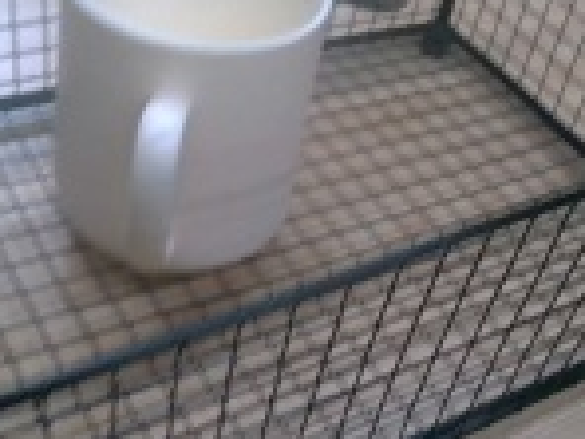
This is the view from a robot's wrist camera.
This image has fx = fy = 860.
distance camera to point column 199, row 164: 26.0 cm
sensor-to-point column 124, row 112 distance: 25.1 cm
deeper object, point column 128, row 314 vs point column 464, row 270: Point column 464, row 270
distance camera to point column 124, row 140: 25.6 cm
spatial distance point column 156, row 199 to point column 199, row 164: 2.5 cm
